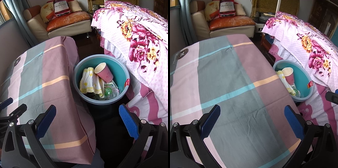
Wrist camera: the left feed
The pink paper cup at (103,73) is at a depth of 36 centimeters.
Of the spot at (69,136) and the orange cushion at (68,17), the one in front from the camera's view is the spot at (69,136).
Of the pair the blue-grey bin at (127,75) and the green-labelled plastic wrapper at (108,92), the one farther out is the green-labelled plastic wrapper.
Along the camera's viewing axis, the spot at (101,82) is 38 centimeters out.
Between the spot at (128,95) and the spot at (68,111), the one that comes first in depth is the spot at (68,111).
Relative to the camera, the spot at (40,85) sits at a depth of 27 centimeters.
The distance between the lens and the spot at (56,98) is 24 centimeters.
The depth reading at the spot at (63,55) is 33 centimeters.
